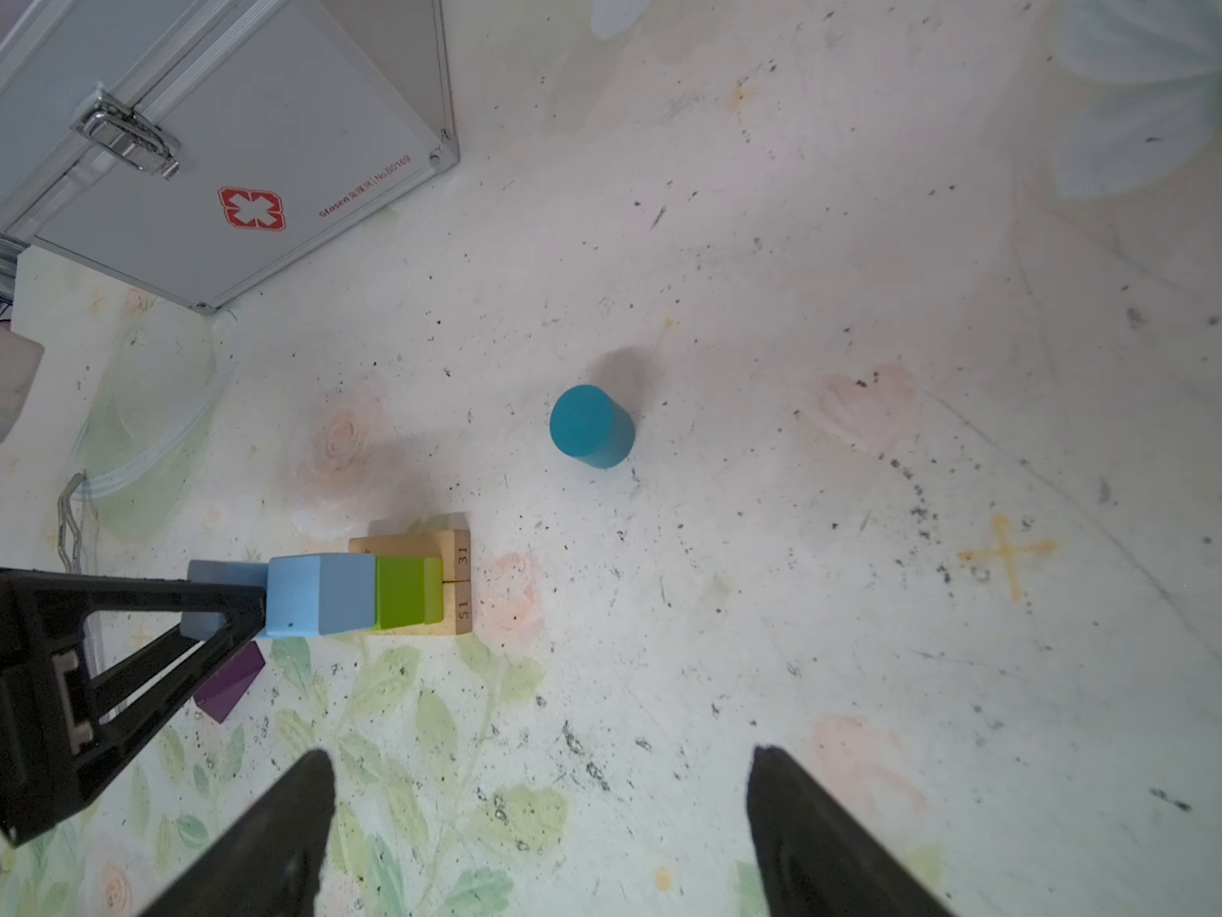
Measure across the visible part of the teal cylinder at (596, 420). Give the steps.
True span ≈ 2.8 cm
Endpoints: (577, 459), (609, 395)
Span in pixels = √((609 - 577)² + (459 - 395)²) = 72 px
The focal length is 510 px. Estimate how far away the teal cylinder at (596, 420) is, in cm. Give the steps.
Depth = focal length · true span / span in pixels = 510 · 2.8 / 72 = 19.8 cm
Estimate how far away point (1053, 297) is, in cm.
17.7
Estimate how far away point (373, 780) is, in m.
0.28
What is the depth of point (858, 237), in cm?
20.7
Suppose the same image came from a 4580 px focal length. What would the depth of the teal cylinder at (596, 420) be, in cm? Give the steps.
Depth = focal length · true span / span in pixels = 4580 · 2.8 / 72 = 178.1 cm
